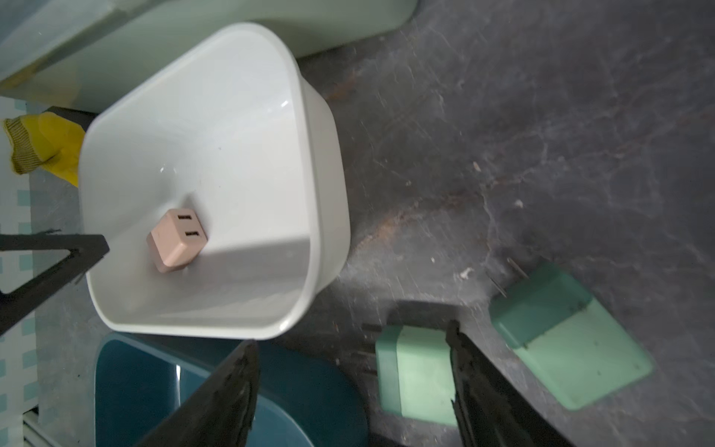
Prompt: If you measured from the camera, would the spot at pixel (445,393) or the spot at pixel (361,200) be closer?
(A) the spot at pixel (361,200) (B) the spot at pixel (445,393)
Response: B

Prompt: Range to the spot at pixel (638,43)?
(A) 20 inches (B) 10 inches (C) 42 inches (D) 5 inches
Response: D

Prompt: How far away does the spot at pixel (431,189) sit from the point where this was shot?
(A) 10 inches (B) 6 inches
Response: B

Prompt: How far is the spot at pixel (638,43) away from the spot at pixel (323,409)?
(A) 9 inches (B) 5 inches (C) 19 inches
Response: A

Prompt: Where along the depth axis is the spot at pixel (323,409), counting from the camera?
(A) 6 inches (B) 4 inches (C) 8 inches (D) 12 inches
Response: A

